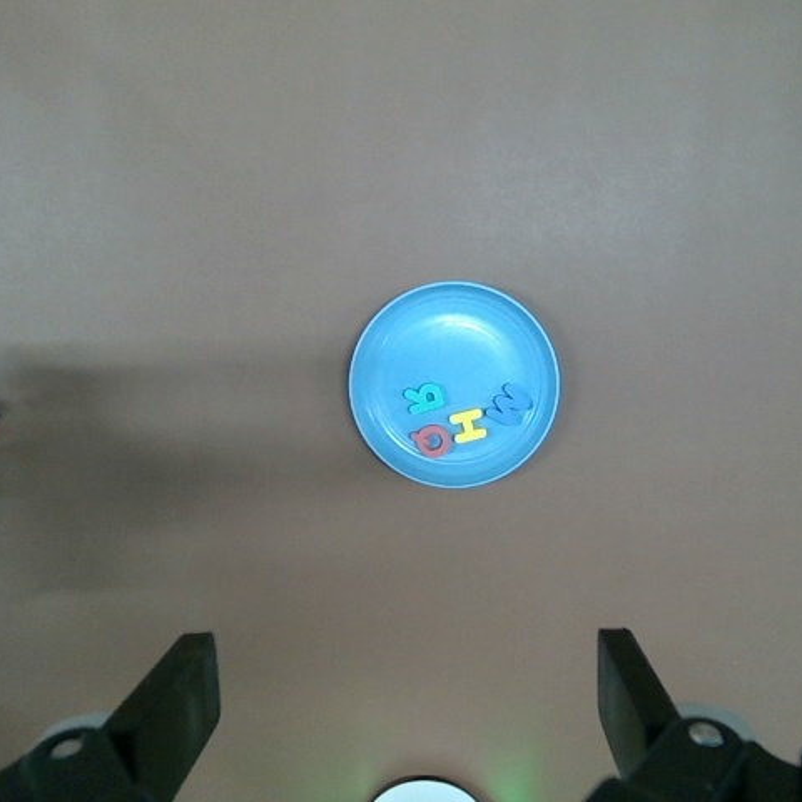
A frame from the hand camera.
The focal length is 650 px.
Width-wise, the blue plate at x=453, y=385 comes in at 197 millimetres.
